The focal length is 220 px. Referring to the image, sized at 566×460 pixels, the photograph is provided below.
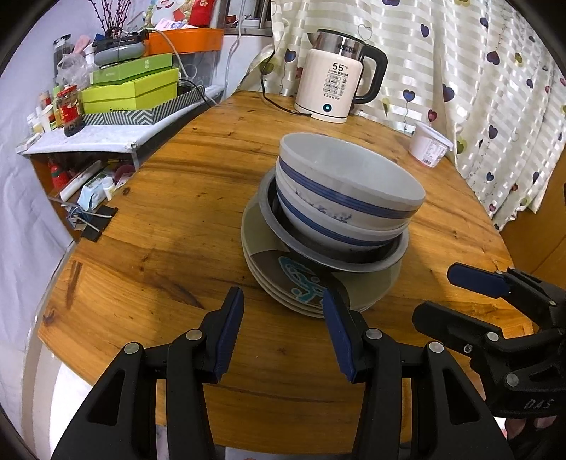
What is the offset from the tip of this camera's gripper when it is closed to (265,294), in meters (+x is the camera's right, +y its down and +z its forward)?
(-0.013, 0.013, 0.046)

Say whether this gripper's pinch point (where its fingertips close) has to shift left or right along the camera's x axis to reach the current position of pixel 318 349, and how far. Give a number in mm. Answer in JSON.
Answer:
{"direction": "right", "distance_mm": 29}

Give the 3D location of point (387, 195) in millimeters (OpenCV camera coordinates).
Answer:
(54, -21, 101)

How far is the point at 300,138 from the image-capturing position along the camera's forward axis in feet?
0.532

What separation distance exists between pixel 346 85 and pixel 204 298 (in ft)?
1.688

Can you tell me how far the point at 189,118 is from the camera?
0.474 meters

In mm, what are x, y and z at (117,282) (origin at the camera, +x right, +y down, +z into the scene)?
(-148, 41, 153)

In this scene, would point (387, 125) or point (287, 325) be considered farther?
point (387, 125)

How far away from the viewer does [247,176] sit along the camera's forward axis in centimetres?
27.2

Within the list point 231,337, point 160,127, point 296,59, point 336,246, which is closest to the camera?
point 231,337

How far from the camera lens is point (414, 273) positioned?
0.216 m

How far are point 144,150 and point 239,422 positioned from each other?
1.557 ft

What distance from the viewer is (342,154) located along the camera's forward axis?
17.9 cm

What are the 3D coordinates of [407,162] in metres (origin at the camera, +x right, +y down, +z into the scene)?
(0.291, -0.171, 0.419)

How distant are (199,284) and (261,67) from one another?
1.989 ft

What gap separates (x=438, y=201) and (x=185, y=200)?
43.4 centimetres

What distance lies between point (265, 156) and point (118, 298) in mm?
266

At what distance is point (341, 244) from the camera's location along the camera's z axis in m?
0.132

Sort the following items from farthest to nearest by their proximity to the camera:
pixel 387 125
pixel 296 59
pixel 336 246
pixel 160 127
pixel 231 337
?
pixel 387 125
pixel 296 59
pixel 160 127
pixel 336 246
pixel 231 337

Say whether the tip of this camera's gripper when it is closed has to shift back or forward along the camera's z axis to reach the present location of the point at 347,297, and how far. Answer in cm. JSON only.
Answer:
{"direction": "forward", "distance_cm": 1.9}

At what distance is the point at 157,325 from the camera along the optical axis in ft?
0.462

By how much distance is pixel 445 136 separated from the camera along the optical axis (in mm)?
548

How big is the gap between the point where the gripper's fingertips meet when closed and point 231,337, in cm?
4.8

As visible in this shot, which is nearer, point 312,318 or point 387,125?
point 312,318

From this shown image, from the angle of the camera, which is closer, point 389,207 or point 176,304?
point 389,207

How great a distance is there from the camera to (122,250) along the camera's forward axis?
0.173 meters

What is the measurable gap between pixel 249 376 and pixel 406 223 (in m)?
0.150
